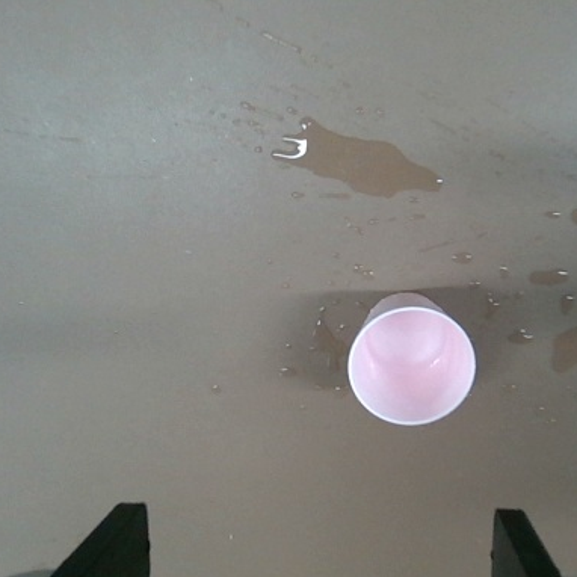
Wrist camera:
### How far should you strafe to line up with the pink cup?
My estimate is 4.7 cm to the right.

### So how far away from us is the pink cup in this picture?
About 43.0 cm.

